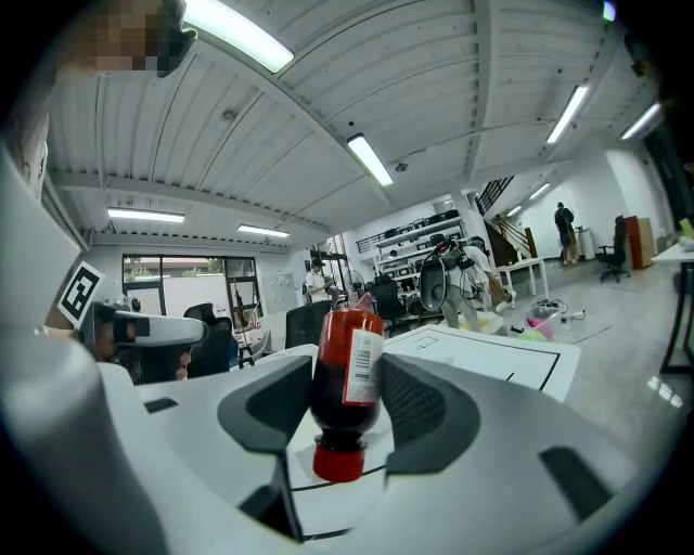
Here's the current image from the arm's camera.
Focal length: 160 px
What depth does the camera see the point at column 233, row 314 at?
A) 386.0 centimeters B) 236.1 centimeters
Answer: A
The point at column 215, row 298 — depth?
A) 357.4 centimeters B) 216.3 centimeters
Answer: A
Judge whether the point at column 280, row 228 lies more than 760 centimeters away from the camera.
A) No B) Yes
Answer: A
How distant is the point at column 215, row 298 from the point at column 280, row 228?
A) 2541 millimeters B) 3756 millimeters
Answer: A
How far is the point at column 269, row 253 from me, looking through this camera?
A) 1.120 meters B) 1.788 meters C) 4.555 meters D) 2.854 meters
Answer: C
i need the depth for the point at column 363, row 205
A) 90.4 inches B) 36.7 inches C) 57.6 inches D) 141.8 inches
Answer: D
